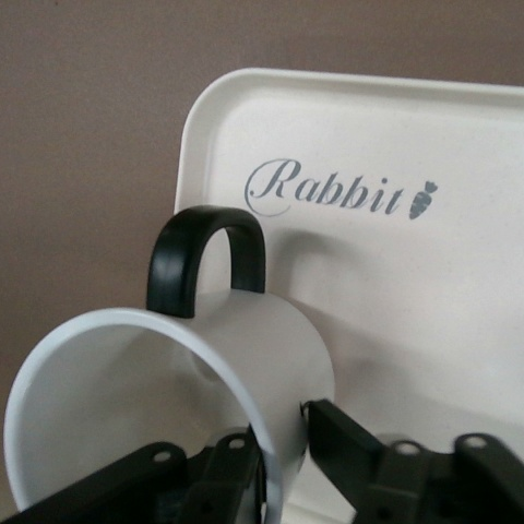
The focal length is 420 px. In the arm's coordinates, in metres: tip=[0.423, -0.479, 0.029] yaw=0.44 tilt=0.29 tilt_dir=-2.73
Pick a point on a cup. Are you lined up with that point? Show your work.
Cup: at (165, 409)
Where the gripper would land: (325, 394)
Gap right in the image: about -0.063 m
Gap up in the image: about -0.001 m
Image right, in the arm's axes = (cos(yaw), sin(yaw)) = (cos(0.44), sin(0.44)) = (0.905, 0.426)
Image up, in the arm's axes = (-sin(yaw), cos(yaw)) = (-0.426, 0.905)
Move = gap right * image right + gap up * image up = -0.063 * (0.905, 0.426) + (-0.001) * (-0.426, 0.905) = (-0.057, -0.028) m
Target = tip + move = (0.423, -0.479) + (-0.057, -0.028) = (0.366, -0.507) m
Length of the move = sqrt((-0.057)^2 + (-0.028)^2) = 0.064 m
Lined up (within 0.02 m)? 0.064 >= 0.02, so no
